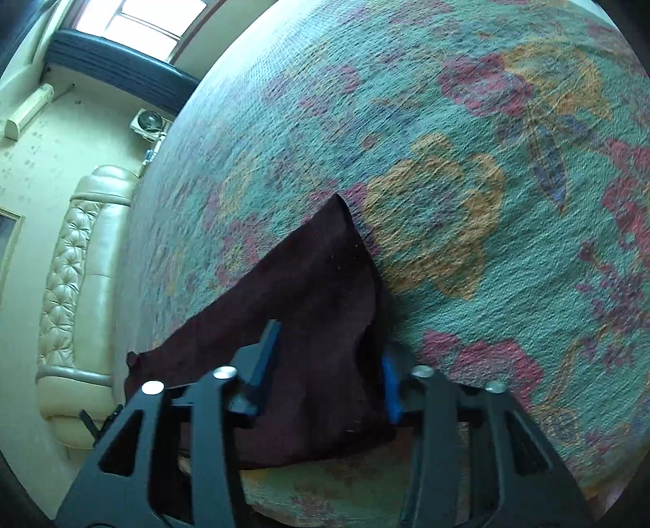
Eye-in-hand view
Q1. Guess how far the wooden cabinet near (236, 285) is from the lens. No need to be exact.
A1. There isn't a wooden cabinet in this view.

